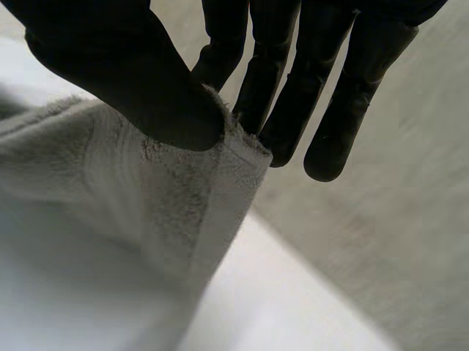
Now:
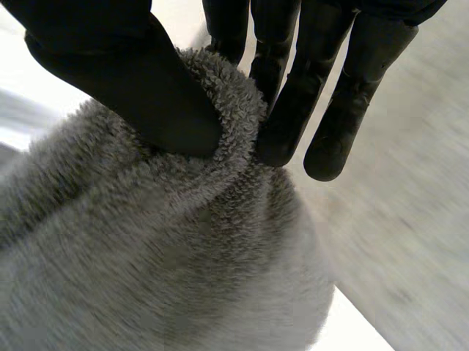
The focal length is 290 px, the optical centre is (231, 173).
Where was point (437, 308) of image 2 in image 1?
[299, 191]
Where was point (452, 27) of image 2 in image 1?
out of view
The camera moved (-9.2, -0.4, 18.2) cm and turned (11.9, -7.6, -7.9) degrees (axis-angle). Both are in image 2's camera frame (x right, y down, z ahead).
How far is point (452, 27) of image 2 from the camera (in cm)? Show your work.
Same point in image 1: out of view, so can't triangulate
Depth ≈ 48.2 cm
